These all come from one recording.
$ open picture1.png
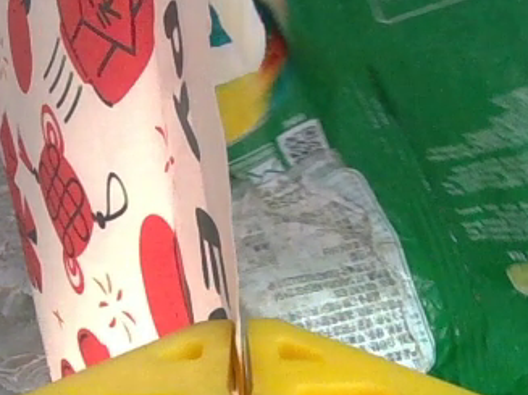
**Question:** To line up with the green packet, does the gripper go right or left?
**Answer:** Right

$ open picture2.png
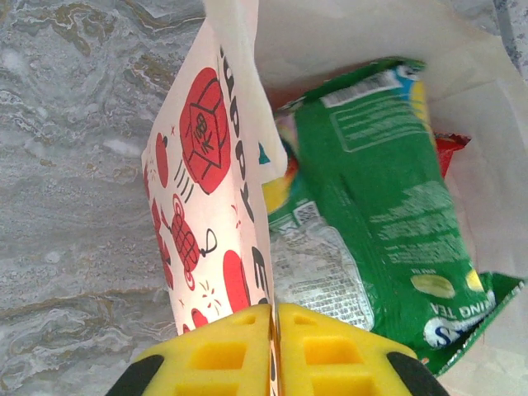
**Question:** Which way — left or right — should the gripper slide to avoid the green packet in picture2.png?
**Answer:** Left

